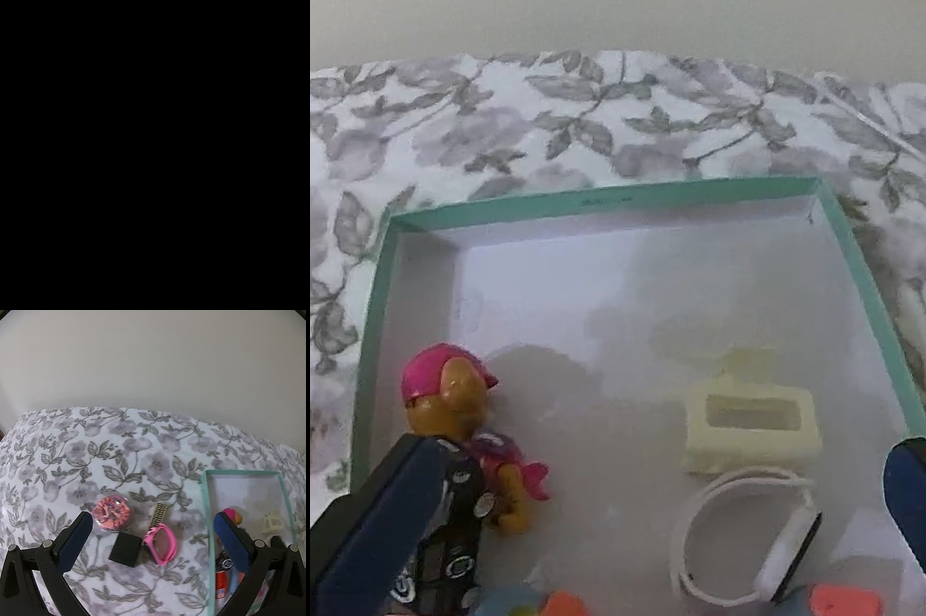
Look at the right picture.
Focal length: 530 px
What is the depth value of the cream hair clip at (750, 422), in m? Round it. It's about 0.19 m away.
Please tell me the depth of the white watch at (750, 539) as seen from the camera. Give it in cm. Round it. Depth: 19 cm.
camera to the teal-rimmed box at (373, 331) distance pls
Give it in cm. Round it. Close to 22 cm.
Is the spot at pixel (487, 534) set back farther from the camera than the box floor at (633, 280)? Nope
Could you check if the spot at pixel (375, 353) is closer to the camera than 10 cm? Nope
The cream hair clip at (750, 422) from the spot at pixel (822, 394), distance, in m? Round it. Just about 0.05 m.
